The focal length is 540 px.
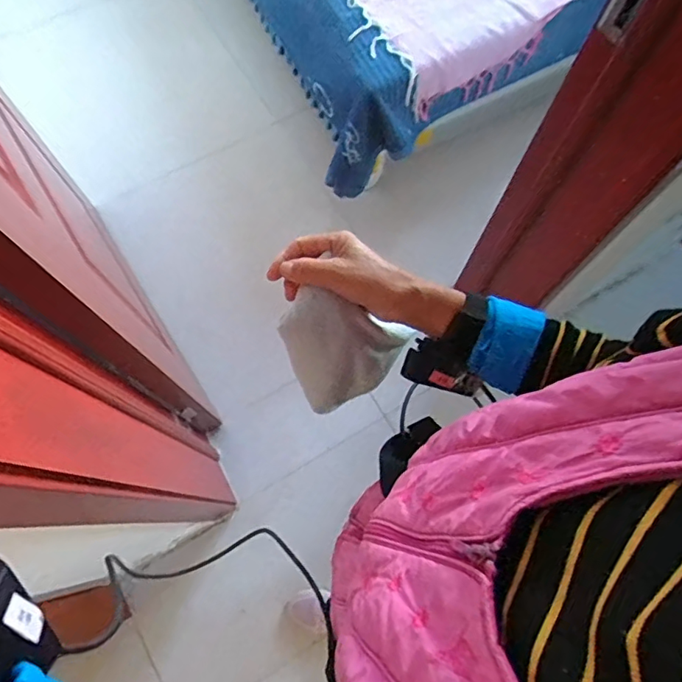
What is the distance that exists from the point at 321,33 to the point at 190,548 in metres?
1.369

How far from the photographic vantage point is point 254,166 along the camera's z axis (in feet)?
5.398

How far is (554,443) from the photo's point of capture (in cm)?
27.1

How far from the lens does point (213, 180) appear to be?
1.655 metres

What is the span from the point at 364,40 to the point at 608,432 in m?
1.348

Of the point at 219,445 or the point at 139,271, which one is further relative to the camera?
the point at 139,271

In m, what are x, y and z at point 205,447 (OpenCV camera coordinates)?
(-0.317, 0.248, 1.250)

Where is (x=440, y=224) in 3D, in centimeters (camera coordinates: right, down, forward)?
(31.9, -37.3, 171.2)

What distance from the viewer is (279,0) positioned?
1.567 metres

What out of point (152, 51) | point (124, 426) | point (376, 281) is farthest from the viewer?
point (152, 51)

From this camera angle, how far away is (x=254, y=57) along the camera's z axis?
178.7 centimetres

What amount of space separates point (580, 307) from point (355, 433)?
87.9 cm

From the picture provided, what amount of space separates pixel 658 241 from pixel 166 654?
1649 mm

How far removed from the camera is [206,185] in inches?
65.24

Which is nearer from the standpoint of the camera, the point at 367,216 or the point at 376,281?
the point at 376,281

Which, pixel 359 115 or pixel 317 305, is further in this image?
pixel 359 115

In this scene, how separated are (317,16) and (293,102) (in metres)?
0.359

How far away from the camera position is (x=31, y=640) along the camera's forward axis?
0.807 feet

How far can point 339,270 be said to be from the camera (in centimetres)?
47.1

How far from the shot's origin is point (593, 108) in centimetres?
83.2

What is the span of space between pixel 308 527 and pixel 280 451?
209 millimetres

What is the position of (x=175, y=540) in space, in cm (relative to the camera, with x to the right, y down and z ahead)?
(-39.5, 47.8, 128.2)

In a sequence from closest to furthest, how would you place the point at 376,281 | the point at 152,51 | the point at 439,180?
the point at 376,281
the point at 439,180
the point at 152,51
